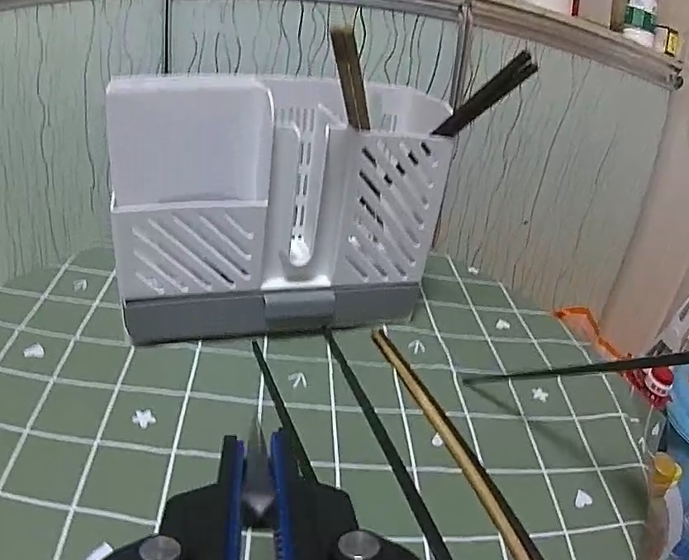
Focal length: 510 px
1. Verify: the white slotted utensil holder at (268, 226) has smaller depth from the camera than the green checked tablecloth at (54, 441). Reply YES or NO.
NO
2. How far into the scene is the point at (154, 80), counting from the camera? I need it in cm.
32.4 centimetres
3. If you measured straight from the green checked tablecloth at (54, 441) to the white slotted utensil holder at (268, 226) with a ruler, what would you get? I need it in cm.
20.2 centimetres
